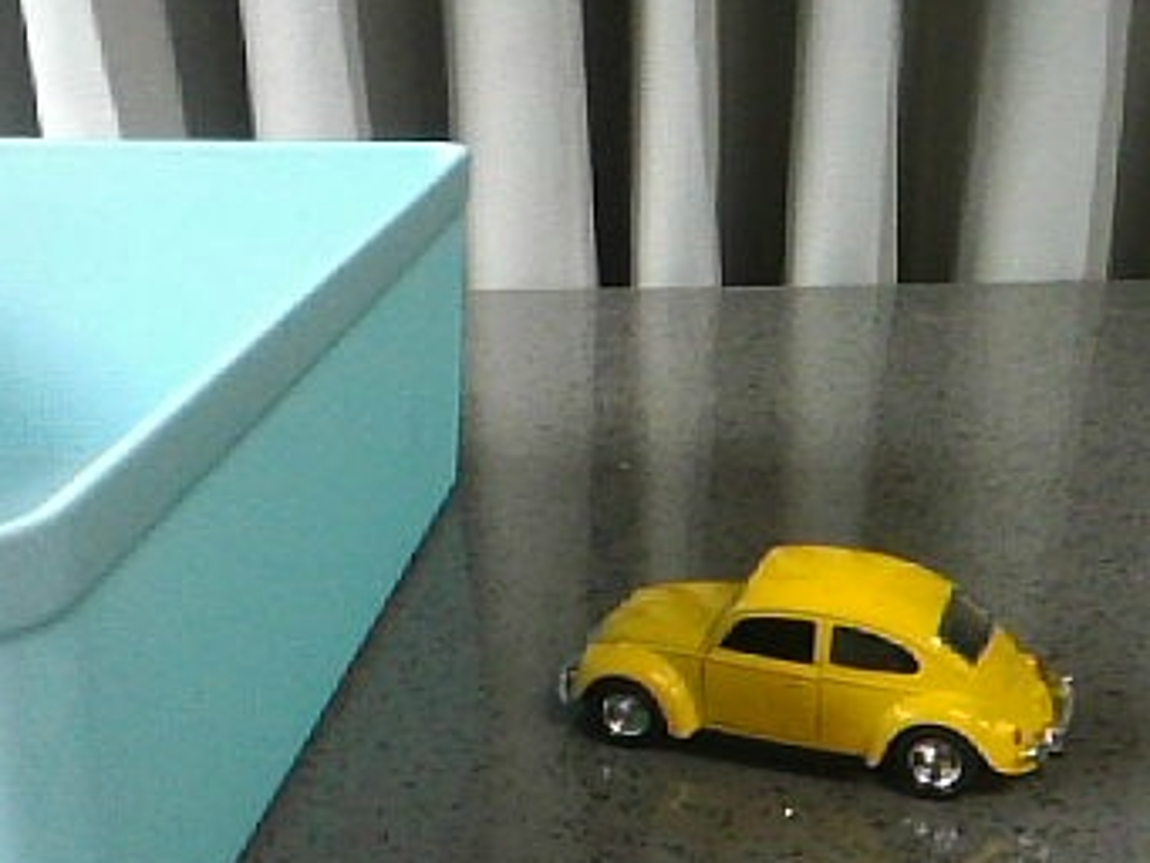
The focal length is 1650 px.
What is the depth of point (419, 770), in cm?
36.6
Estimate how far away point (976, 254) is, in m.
0.755
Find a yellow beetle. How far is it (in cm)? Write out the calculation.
Location: (834, 648)
Opposite edges: (602, 623), (1071, 702)
Span in pixels = sqrt((1071 - 602)^2 + (702 - 623)^2) = 476 px
Real span: about 10.5 cm
Depth = focal length * real span / span in pixels = 1650 * 10.5 / 476 = 36.4 cm
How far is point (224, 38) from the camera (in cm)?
75.4
